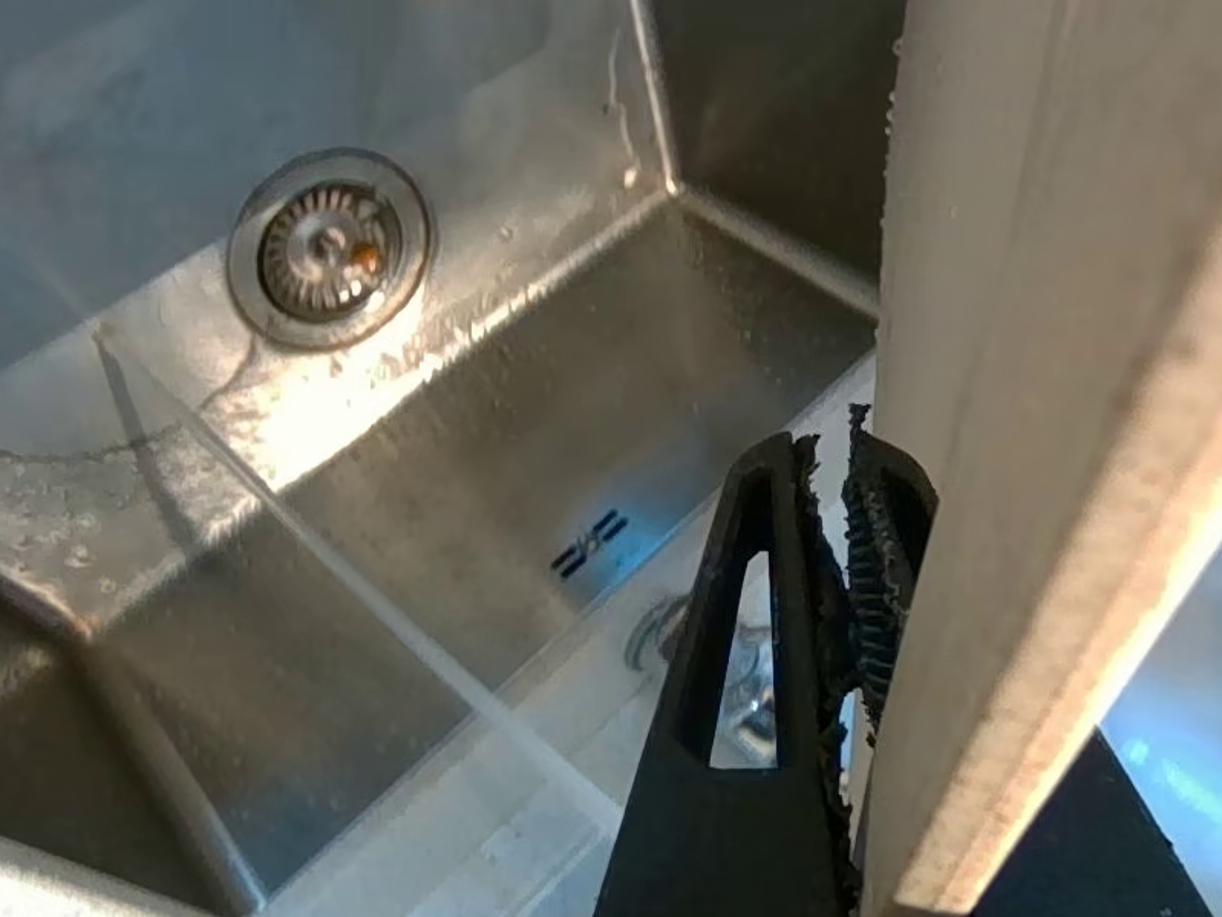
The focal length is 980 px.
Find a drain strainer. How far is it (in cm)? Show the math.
Location: (333, 230)
Opposite edges: (245, 318), (410, 181)
Size in the image = sqrt((410 - 245)^2 + (318 - 181)^2) = 214 px
True size: about 11.7 cm
Depth = focal length * true size / size in the image = 980 * 11.7 / 214 = 53.6 cm
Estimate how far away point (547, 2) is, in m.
0.55
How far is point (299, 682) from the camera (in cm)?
53.1
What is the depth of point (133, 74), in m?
0.42
